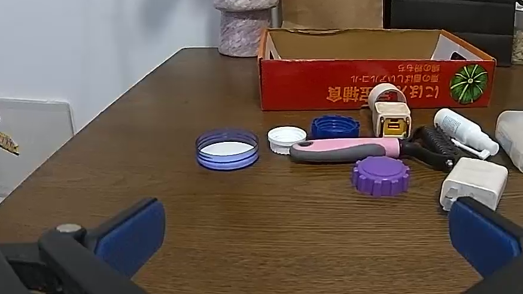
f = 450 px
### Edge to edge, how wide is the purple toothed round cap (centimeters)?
Approx. 5.3 centimetres.

